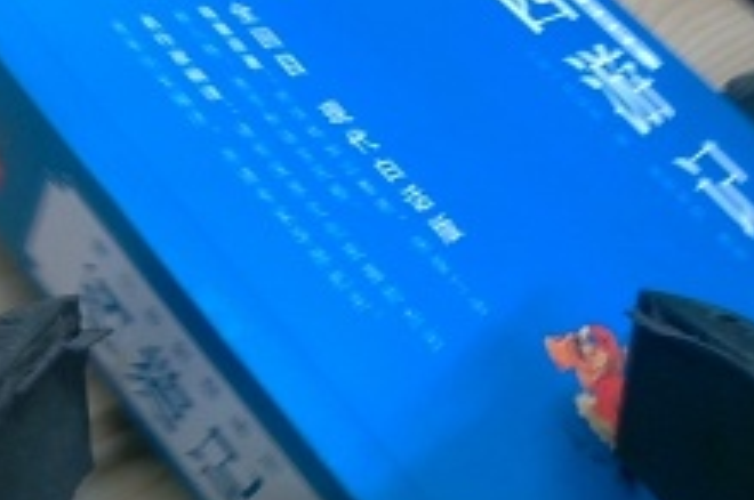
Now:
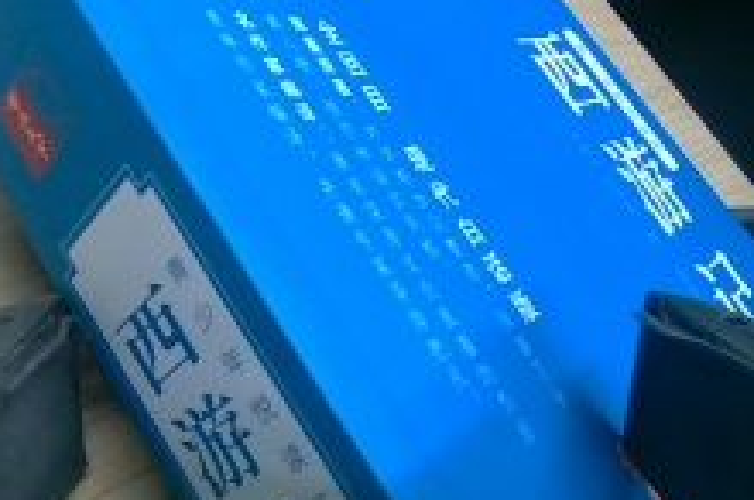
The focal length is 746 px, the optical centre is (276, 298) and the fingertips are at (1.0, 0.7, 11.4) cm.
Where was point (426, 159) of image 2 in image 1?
[344, 111]
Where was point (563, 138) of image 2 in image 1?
[518, 60]
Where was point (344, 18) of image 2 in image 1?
out of view
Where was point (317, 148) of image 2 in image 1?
[222, 124]
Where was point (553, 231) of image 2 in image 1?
[495, 154]
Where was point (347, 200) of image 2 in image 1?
[251, 164]
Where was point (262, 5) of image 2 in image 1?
[170, 4]
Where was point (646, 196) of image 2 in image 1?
[616, 101]
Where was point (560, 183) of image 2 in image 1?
[509, 107]
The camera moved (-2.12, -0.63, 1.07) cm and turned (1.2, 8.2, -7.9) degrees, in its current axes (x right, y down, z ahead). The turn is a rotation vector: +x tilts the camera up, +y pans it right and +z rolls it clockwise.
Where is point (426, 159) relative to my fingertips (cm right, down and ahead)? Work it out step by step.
Same point in image 1: (344, 111)
Lens distortion: small
With the camera's turn undone = (344, 111) rotated by (-1.2, -8.2, 7.9) degrees = (261, 132)
Disparity in x = 261 − 426 = -165 px
Pixels from centre = 261 − 276 = -15 px
Depth = (focal length × move right − pixels from centre × move ahead) / disparity = (746 × (-2.12) − (-15) × 1.07) / (-165) = (-1581.52 − (-16.05)) / (-165) = -1565.47 / (-165) = 9.5 cm
Right of the camera = (x − centre x) × depth / focal length = (426 − 276) × 9.5 / 746 = 1.9 cm
Down from the camera = (y − centre y) × depth / focal length = (159 − 298) × 9.5 / 746 = -1.8 cm
From the fingertips = (right, down, depth) − fingertips = (1.9, -1.8, 9.5) − (1.0, 0.7, 11.4) = (0.9, -2.5, -1.9) cm
Would the fingertips close on that exact spot? no
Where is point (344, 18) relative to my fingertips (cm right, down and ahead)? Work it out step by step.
Same point in image 1: out of view, so can't triangulate
Depth ≈ 10.8 cm
Right of the camera = (x − centre x) × depth / focal length = (344 − 276) × 10.8 / 746 = 1.0 cm
Down from the camera = (y − centre y) × depth / focal length = (18 − 298) × 10.8 / 746 = -4.1 cm
From the fingertips = (right, down, depth) − fingertips = (1.0, -4.1, 10.8) − (1.0, 0.7, 11.4) = (0.0, -4.8, -0.6) cm
Would the fingertips close on that exact spot? no
